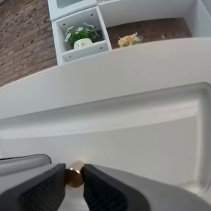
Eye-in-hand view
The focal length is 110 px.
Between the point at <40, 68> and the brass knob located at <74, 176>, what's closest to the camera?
The brass knob located at <74, 176>.
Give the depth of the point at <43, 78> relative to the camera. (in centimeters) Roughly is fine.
~10 centimeters.
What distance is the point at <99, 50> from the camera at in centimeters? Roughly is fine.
~60 centimeters.
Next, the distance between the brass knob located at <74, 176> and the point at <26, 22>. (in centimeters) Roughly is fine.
~147 centimeters.
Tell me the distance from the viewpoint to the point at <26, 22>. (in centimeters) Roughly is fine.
~87 centimeters.
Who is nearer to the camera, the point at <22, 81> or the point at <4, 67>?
The point at <22, 81>.
